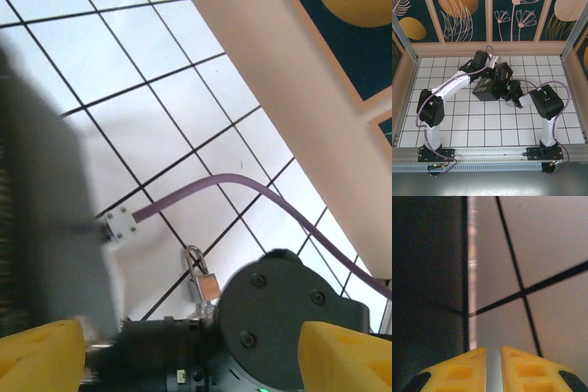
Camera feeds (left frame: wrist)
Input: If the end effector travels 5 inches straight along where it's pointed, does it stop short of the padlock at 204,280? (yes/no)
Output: yes
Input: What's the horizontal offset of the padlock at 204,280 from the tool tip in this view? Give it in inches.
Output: right: 0.6 inches
